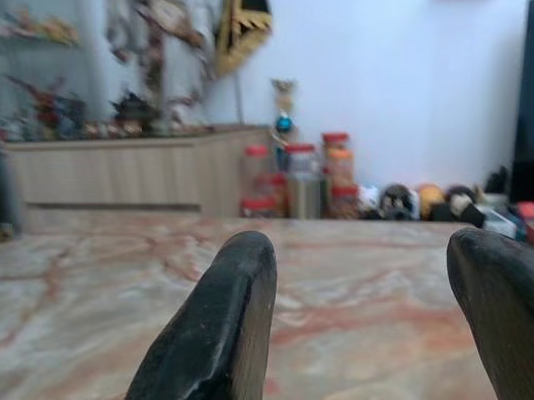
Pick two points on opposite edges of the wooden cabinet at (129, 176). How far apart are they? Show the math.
True size ~ 57.5 cm
Edges: (16, 184), (239, 170)
Size in the image = sqrt((239 - 16)**2 + (184 - 170)**2) = 223 px
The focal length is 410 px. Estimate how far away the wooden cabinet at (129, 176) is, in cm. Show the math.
Distance = focal length * true size / size in the image = 410 * 57.5 / 223 = 105.7 cm
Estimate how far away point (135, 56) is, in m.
1.22
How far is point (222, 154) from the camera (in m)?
1.07
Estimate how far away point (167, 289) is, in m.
0.51
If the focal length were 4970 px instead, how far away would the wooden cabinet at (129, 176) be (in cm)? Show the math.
Distance = focal length * true size / size in the image = 4970 * 57.5 / 223 = 1281.5 cm
